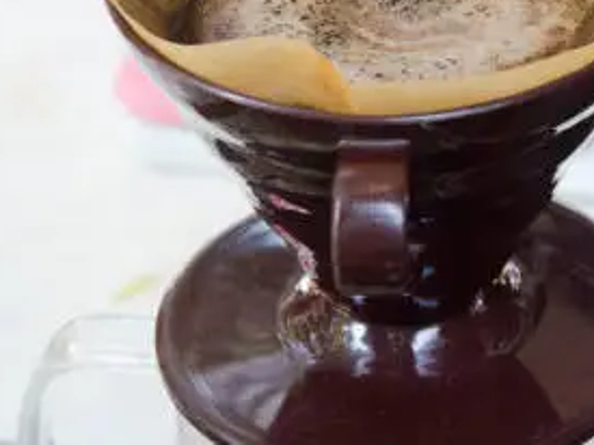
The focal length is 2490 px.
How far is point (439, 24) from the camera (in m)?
0.493
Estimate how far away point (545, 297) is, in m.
0.519
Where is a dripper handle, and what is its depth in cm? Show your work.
Pixel: (370, 217)
Edge pixels: (370, 294), (372, 141)
Size in the image = √((372 − 370)² + (294 − 141)²) = 153 px
Real size ≈ 2.7 cm
Depth = focal length × real size ÷ size in the image = 2490 × 2.7 ÷ 153 = 43.9 cm
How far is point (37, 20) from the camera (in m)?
0.740
